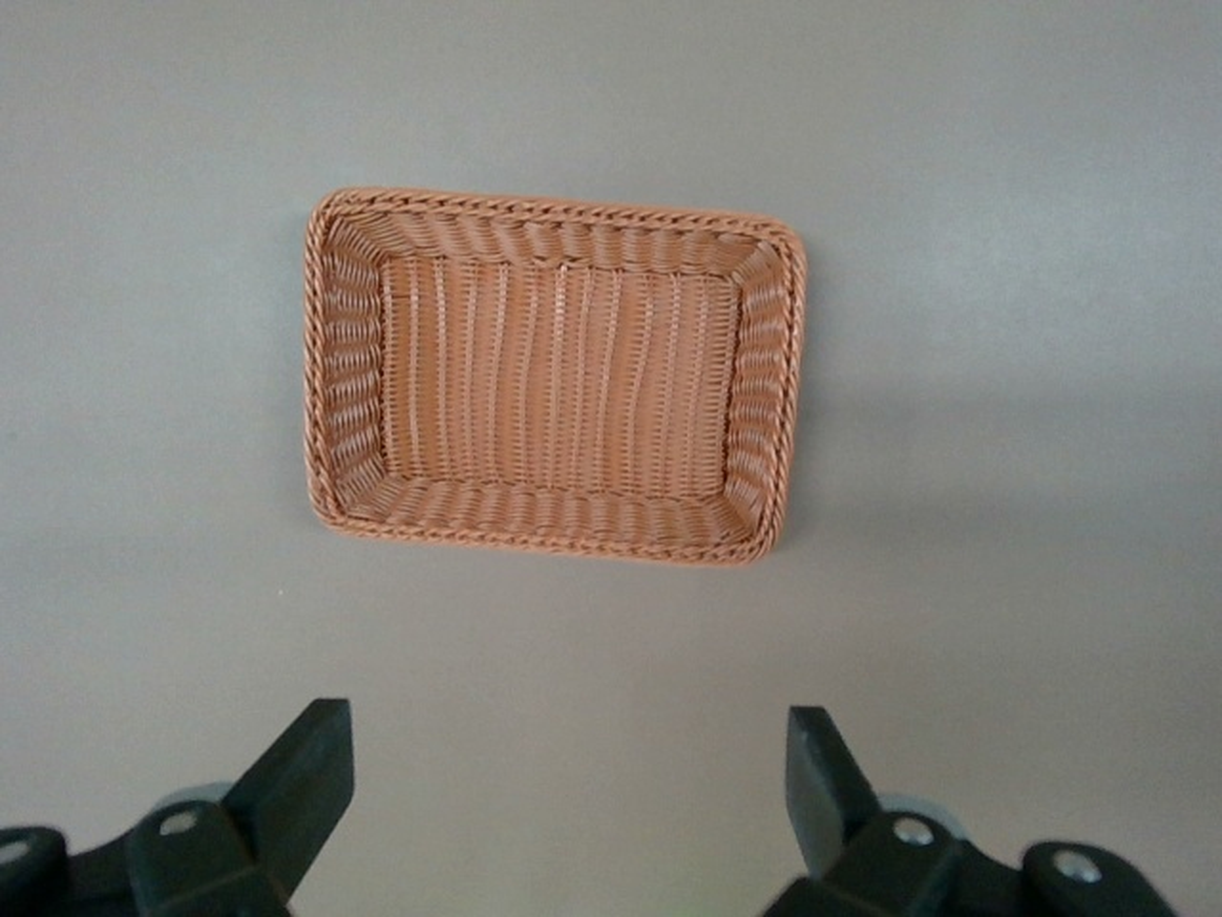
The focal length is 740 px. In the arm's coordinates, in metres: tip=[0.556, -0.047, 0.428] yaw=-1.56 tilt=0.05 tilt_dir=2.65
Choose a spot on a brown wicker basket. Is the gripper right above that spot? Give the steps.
Brown wicker basket: at (554, 209)
Going straight down, the gripper lands at: (618, 473)
Gap right in the image ~ -0.037 m
Gap up in the image ~ 0.190 m
Image right, in the arm's axes = (cos(yaw), sin(yaw)) = (cos(-1.56), sin(-1.56)) = (0.011, -1.000)
Image up, in the arm's axes = (-sin(yaw), cos(yaw)) = (1.000, 0.011)
Move = gap right * image right + gap up * image up = -0.037 * (0.011, -1.000) + 0.190 * (1.000, 0.011) = (0.190, 0.039) m
Target = tip + move = (0.556, -0.047) + (0.190, 0.039) = (0.746, -0.008) m
Length of the move = sqrt(0.190**2 + 0.039**2) = 0.194 m
Lined up (within 0.02 m)? 0.194 >= 0.02, so no
